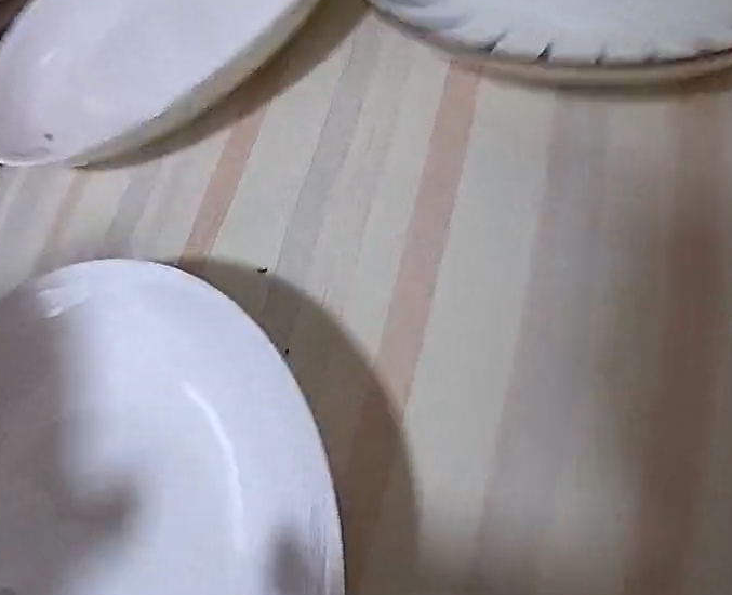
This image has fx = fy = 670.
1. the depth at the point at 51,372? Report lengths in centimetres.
22
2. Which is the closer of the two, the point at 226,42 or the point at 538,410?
point at 538,410
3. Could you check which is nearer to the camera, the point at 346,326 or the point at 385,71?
point at 346,326
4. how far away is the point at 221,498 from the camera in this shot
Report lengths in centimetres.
18
